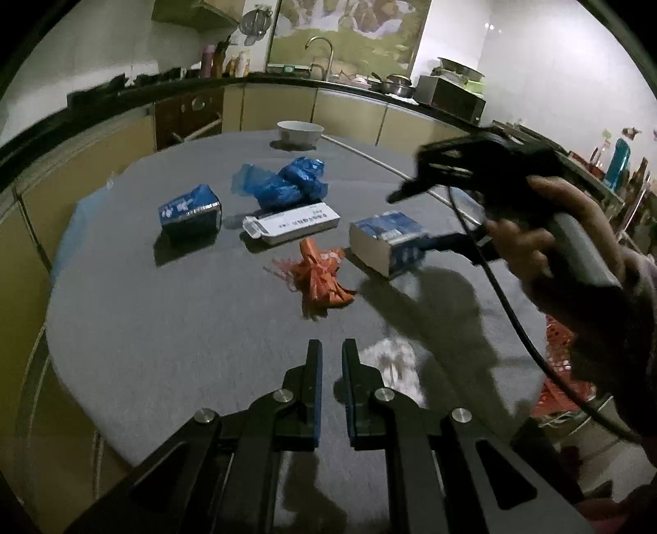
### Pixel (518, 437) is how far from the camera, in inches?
about 6.2 inches

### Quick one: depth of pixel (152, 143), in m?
about 0.453 meters

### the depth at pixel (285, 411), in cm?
about 7.2 centimeters

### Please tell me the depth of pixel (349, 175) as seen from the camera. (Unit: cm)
about 47.7 centimeters

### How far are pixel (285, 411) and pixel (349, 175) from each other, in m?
about 0.483 meters

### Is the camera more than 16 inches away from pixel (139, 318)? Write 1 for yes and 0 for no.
0

